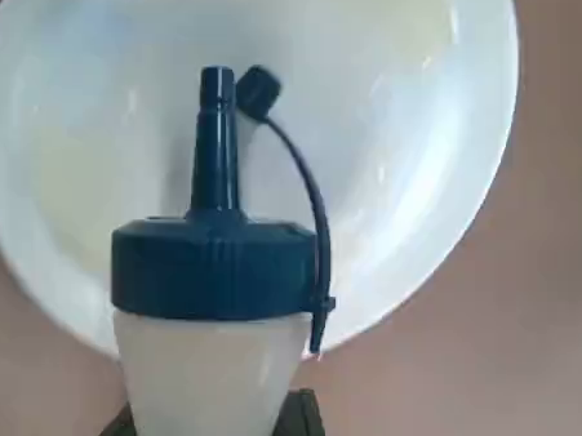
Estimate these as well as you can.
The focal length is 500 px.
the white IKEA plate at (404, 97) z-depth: 0.19 m
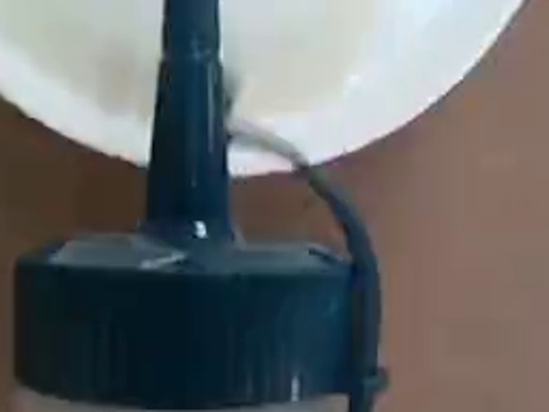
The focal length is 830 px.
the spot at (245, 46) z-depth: 0.21 m
